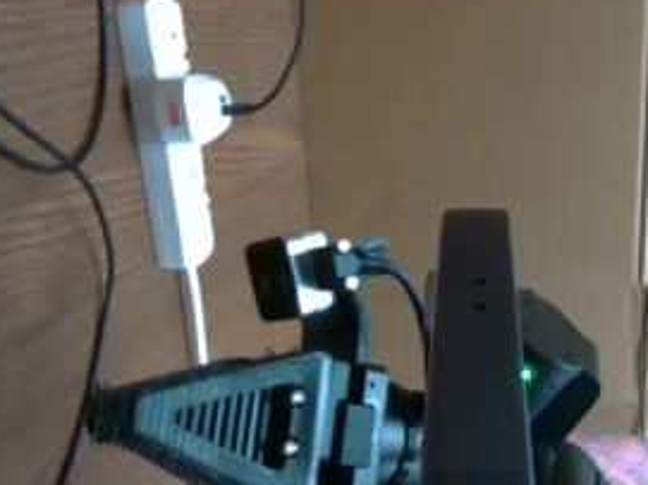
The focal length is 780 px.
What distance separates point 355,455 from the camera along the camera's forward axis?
33.5 cm

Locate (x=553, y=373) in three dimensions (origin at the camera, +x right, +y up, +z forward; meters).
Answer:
(0.111, -0.064, 0.362)

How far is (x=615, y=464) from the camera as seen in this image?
40.30 inches

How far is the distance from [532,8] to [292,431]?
2.424ft

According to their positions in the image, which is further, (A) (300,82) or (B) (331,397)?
(A) (300,82)

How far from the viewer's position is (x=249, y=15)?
0.853 m

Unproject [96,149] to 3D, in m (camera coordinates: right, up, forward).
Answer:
(-0.150, 0.063, 0.580)

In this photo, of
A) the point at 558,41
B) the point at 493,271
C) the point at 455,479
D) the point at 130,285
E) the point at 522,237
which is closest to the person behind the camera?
the point at 455,479

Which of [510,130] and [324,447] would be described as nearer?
[324,447]

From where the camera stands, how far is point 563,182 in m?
0.944

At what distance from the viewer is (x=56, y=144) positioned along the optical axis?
1.764ft

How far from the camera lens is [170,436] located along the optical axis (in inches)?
12.27

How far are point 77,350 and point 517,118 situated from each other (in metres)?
0.603

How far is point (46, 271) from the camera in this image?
0.526 metres

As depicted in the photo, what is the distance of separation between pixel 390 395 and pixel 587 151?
0.654m

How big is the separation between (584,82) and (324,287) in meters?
0.658

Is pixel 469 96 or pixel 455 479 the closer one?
pixel 455 479

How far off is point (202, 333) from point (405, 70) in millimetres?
447

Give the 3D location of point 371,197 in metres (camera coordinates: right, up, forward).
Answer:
(0.065, 0.058, 1.018)

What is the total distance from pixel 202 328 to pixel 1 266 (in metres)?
0.238

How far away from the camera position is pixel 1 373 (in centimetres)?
48.4

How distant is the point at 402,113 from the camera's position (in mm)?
985

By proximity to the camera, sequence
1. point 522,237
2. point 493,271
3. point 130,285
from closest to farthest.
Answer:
1. point 493,271
2. point 130,285
3. point 522,237
